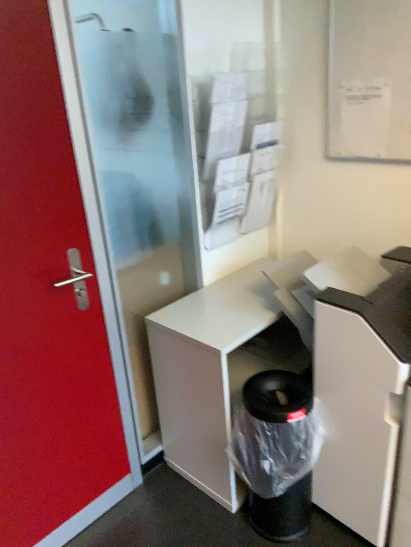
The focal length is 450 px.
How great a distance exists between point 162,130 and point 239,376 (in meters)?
1.09

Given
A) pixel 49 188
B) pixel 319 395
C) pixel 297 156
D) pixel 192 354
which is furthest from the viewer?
pixel 297 156

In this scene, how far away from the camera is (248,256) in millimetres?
2240

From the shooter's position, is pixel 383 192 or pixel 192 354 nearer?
pixel 192 354

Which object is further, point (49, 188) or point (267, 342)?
point (267, 342)

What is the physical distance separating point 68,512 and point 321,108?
6.40 feet

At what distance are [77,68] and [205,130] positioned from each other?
0.57 meters

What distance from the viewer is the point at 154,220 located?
9.07ft

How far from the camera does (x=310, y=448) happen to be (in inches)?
61.3

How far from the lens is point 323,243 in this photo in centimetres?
220

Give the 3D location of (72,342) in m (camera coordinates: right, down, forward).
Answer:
(-0.47, 0.26, 1.60)

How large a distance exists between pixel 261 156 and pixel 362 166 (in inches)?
17.0

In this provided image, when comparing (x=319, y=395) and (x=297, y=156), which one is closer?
(x=319, y=395)

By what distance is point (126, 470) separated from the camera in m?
1.92

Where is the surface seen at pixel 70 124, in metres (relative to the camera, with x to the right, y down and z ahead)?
(-0.42, -0.45, 1.42)

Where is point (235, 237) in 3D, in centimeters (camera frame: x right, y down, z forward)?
(14, -14, 211)

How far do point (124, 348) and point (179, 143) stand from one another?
33.6 inches

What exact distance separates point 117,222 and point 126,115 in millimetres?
434

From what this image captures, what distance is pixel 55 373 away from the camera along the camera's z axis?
157cm

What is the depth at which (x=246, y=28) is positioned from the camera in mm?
1894

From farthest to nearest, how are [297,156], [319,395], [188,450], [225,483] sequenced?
[297,156] → [188,450] → [225,483] → [319,395]

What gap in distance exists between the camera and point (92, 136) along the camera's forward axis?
1.48 metres

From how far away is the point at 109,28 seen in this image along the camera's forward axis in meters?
1.98
